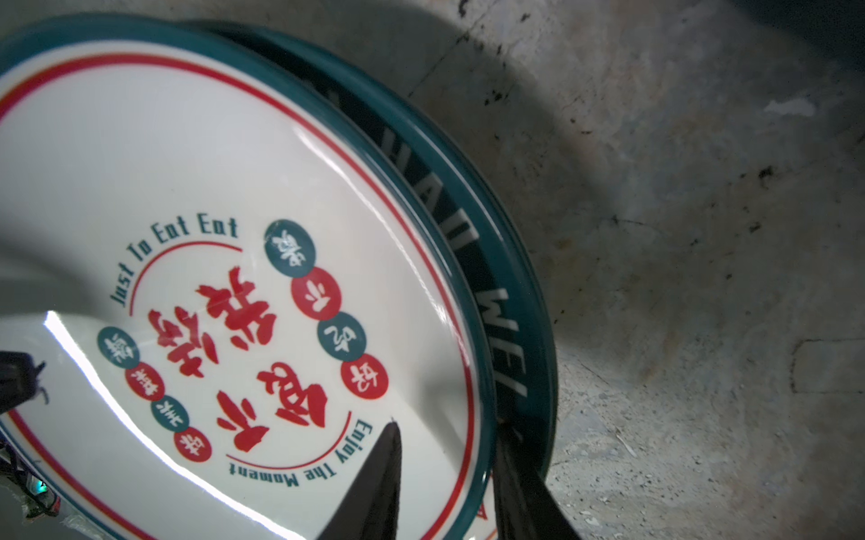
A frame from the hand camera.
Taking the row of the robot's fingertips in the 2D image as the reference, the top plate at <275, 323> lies above it.
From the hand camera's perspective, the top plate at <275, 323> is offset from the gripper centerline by 21 mm up.
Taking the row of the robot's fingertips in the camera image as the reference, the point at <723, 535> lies below it.
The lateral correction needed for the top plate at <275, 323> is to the left.
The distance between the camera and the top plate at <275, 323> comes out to 110 mm.
